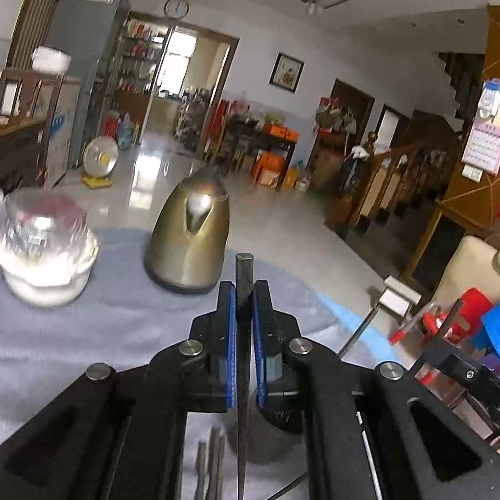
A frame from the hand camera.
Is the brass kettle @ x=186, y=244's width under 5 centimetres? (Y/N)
N.
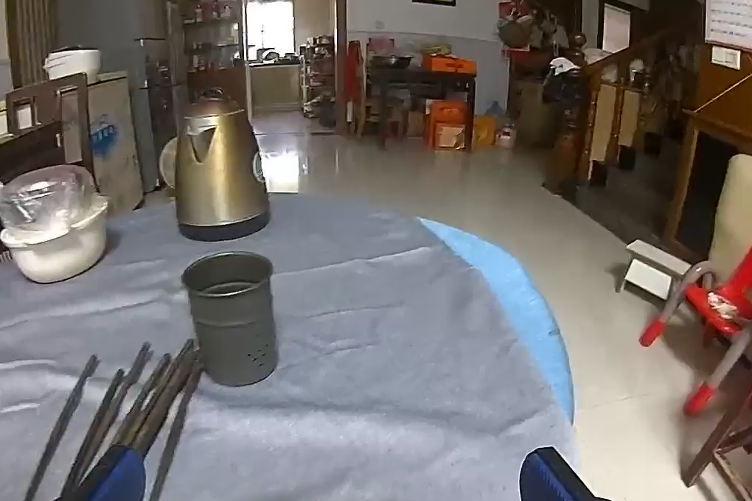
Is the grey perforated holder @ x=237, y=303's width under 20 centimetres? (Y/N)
Y.
